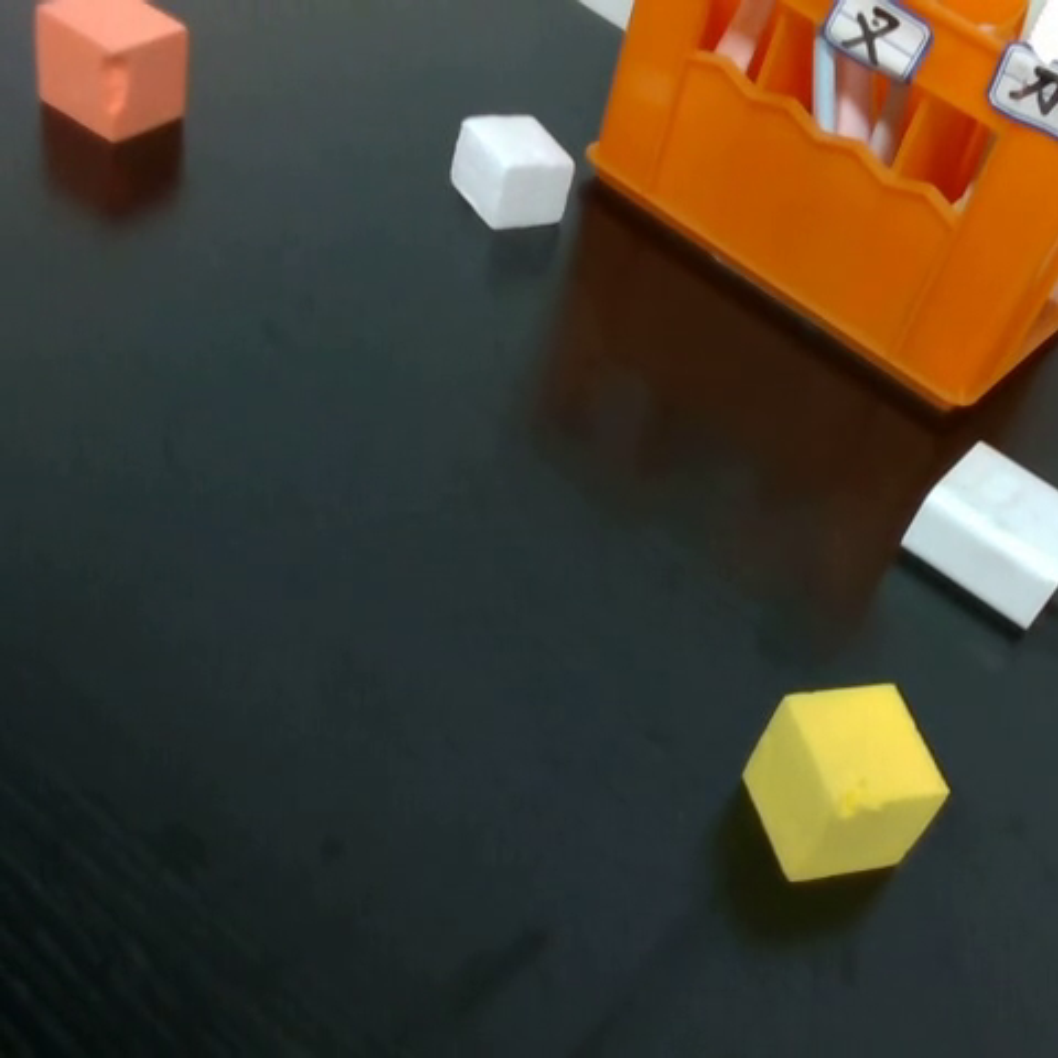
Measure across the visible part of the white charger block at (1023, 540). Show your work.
Actual size ≈ 4.6 cm
Edges: (984, 600), (1057, 490)
Size in pixels = √((1057 - 984)² + (600 - 490)²) = 132 px
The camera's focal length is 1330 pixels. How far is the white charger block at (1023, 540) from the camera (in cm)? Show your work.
Distance from the camera = focal length × actual size / size in pixels = 1330 × 4.6 / 132 = 46.3 cm
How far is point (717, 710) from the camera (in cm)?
38.3
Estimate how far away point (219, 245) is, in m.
0.464
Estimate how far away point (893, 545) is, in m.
0.460
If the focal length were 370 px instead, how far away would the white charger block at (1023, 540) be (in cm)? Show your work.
Distance from the camera = focal length × actual size / size in pixels = 370 × 4.6 / 132 = 12.9 cm
